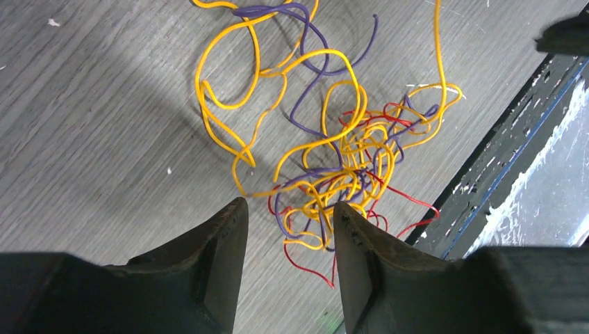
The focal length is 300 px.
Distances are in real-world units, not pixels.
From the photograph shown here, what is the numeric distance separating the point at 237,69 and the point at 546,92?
36.6 cm

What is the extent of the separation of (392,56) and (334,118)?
5.9 centimetres

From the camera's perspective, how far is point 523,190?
0.382m

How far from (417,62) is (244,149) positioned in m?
0.141

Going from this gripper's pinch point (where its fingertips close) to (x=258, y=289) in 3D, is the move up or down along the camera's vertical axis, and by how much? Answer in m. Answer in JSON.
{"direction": "down", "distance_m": 0.066}

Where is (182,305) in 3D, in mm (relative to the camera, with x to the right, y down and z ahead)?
(-24, 29, 63)

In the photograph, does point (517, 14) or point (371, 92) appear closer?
point (371, 92)

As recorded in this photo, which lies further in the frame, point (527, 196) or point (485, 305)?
point (527, 196)

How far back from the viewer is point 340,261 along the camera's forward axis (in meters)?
0.122

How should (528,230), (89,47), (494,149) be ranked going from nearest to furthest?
(89,47) → (494,149) → (528,230)

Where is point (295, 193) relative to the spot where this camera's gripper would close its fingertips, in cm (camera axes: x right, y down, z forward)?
(0.3, -0.2, 4.7)

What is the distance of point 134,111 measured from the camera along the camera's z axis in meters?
0.133

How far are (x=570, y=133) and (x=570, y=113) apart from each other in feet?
0.128

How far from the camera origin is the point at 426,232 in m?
0.300

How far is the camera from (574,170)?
46.0 centimetres

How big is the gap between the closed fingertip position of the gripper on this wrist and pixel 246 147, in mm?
41

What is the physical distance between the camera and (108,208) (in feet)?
0.464

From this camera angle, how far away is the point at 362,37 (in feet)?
0.597

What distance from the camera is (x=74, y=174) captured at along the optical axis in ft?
0.426

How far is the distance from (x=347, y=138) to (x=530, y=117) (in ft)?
0.882

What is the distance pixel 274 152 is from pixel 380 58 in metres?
0.093

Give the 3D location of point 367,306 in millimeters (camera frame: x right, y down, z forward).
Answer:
(20, 37, 80)

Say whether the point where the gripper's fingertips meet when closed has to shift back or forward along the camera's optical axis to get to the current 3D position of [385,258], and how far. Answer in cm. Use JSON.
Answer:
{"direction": "back", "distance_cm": 7.5}

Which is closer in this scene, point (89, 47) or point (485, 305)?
point (485, 305)

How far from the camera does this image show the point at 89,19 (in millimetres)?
114

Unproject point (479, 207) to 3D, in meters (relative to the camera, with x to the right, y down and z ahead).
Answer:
(0.209, 0.043, 0.336)

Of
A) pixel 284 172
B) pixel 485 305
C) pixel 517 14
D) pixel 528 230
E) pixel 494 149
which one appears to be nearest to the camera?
pixel 485 305
